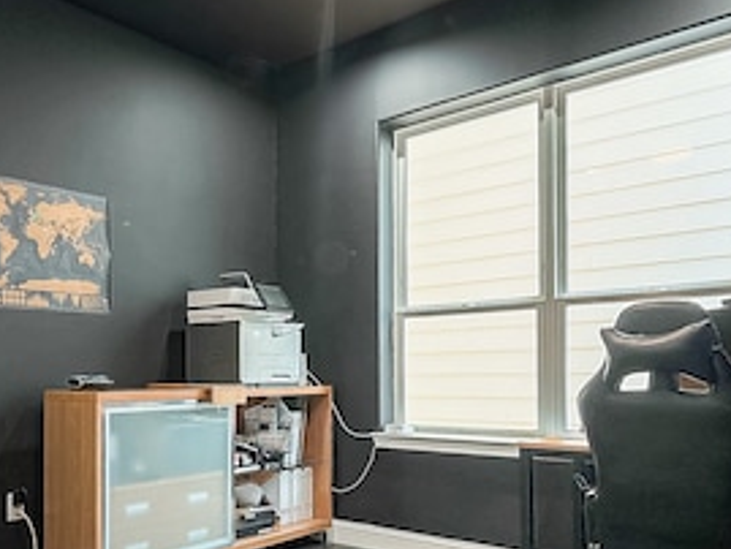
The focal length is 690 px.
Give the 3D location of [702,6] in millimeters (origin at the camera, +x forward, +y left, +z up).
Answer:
(3327, -1290, 1040)

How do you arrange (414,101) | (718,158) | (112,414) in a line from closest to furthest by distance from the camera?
(112,414) < (718,158) < (414,101)

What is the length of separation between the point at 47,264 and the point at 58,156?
0.54 metres

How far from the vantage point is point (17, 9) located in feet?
10.2

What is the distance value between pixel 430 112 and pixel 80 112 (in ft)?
6.09

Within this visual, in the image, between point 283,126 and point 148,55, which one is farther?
point 283,126

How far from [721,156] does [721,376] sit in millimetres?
1449

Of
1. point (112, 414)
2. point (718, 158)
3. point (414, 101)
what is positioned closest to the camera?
point (112, 414)

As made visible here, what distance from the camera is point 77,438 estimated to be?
2.64 m

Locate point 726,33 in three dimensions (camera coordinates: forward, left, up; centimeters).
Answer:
(337, -140, 94)

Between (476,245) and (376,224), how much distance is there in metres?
0.56

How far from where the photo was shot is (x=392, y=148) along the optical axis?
13.8 ft

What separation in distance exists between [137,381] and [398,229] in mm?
1713

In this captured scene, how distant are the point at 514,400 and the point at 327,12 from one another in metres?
2.24

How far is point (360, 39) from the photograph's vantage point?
423cm

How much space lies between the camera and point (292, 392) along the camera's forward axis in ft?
12.0

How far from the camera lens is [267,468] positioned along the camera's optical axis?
3671 mm

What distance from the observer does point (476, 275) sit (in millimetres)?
3859

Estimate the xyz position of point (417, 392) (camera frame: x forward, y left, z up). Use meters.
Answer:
(3.96, -0.25, -0.68)

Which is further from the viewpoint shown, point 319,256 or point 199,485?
point 319,256

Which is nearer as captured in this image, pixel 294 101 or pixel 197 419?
pixel 197 419

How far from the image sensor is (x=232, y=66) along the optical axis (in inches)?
169

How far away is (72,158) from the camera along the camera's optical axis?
3249 millimetres
